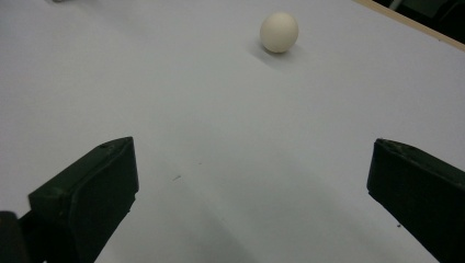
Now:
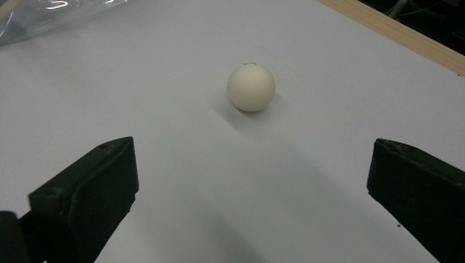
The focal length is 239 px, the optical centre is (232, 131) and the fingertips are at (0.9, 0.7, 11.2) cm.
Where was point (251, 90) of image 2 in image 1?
[281, 30]
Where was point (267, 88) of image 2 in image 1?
[292, 31]
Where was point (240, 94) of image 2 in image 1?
[271, 34]
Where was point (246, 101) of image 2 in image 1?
[275, 40]
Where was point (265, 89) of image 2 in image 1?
[291, 30]
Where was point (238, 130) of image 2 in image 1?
[267, 70]
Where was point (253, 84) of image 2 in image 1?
[282, 26]
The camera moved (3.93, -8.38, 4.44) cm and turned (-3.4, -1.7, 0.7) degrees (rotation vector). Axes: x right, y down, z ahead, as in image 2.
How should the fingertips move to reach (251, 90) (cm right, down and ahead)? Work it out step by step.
In image 1: (281, 30)
Lens distortion: small
With the camera's turn undone = (281, 30) rotated by (3.4, 1.7, -0.7) degrees = (289, 11)
Disparity in y = 11 - 90 = -79 px
Pixels from centre = 11 - 131 = -120 px
Depth = (focal length * move down - pixels from centre * move ahead) / disparity = (239 * (-8.38) - (-120) * 4.44) / (-79) = (-2002.82 - (-532.8)) / (-79) = -1470.02 / (-79) = 18.6 cm
Right of the camera = (x - centre x) * depth / focal length = (251 - 232) * 18.6 / 239 = 1.5 cm
Down from the camera = (y - centre y) * depth / focal length = (90 - 131) * 18.6 / 239 = -3.2 cm
From the fingertips = (right, down, depth) - fingertips = (1.5, -3.2, 18.6) - (0.9, 0.7, 11.2) = (0.6, -3.9, 7.4) cm
Between the fingers? no
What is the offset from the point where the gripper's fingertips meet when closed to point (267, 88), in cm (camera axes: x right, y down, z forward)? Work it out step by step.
In image 1: (292, 31)
Lens distortion: small
With the camera's turn undone = (292, 31) rotated by (3.4, 1.7, -0.7) degrees = (300, 12)
Disparity in y = 12 - 88 = -76 px
Pixels from centre = 12 - 131 = -119 px
Depth = (focal length * move down - pixels from centre * move ahead) / disparity = (239 * (-8.38) - (-119) * 4.44) / (-76) = (-2002.82 - (-528.36)) / (-76) = -1474.46 / (-76) = 19.4 cm
Right of the camera = (x - centre x) * depth / focal length = (267 - 232) * 19.4 / 239 = 2.8 cm
Down from the camera = (y - centre y) * depth / focal length = (88 - 131) * 19.4 / 239 = -3.5 cm
From the fingertips = (right, down, depth) - fingertips = (2.8, -3.5, 19.4) - (0.9, 0.7, 11.2) = (1.9, -4.2, 8.2) cm
Between the fingers? no
